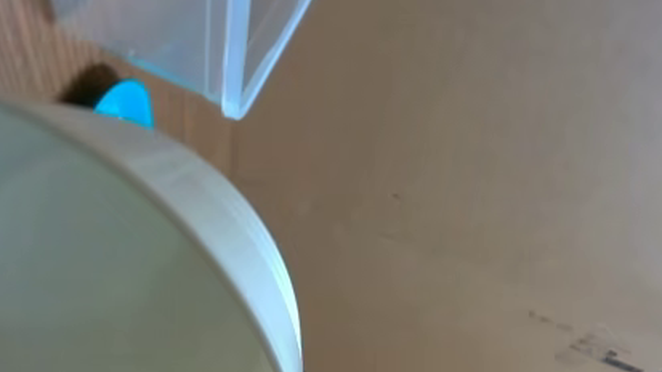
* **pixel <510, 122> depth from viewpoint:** 602 millimeters
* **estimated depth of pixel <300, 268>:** 957 millimeters
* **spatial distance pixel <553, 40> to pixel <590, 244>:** 319 millimeters
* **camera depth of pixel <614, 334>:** 848 millimeters
